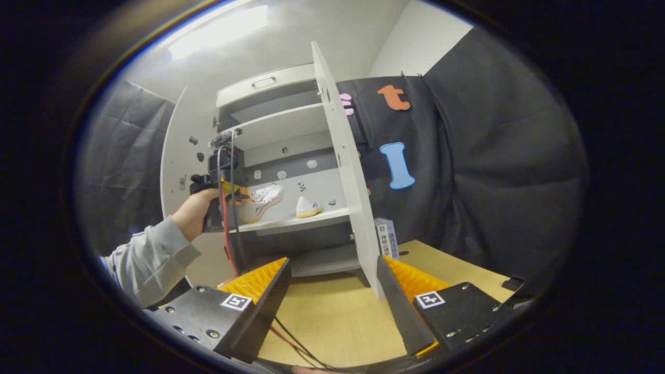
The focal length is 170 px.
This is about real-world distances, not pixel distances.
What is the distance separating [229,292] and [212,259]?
1.546 ft

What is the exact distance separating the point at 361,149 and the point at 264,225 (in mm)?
709

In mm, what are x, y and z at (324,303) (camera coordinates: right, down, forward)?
(-29, 423, 434)

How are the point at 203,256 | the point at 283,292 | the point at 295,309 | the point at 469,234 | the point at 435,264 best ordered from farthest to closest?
the point at 469,234
the point at 435,264
the point at 295,309
the point at 203,256
the point at 283,292

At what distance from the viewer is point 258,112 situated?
2.351 ft

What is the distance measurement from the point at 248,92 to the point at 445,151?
118.1cm

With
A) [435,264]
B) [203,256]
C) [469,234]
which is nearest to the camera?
[203,256]

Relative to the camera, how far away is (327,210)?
78.6 cm

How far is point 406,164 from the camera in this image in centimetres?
89.4

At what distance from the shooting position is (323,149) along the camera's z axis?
806 mm

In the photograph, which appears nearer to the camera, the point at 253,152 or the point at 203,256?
the point at 203,256

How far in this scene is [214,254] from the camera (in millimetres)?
399

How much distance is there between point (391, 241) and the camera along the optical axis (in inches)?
22.01

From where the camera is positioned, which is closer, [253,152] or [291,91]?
[291,91]

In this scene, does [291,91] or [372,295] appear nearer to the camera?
[372,295]

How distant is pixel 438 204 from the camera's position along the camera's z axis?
2.950ft

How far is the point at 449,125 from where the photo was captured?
2.682 ft

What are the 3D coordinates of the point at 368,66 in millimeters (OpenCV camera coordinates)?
(492, -1964, 1650)

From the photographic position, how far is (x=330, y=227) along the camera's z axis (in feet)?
2.47

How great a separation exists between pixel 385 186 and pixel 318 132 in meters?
0.50

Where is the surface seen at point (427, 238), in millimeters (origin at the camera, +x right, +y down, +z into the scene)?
(601, 342, 901)

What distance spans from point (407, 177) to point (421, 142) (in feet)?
0.89

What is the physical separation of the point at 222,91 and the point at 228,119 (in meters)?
0.18
